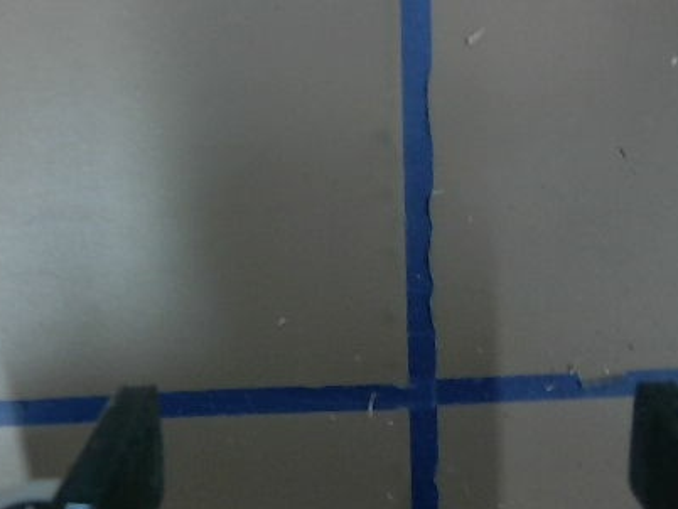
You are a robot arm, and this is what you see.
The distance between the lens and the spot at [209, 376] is 28.2 centimeters.
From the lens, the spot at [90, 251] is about 27.1 centimeters away.
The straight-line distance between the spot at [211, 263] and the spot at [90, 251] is 4.2 centimeters.
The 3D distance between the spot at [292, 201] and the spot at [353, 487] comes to 10.8 centimeters.
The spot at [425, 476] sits 29.1 centimeters from the camera.
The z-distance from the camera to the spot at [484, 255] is 27.0 centimeters.
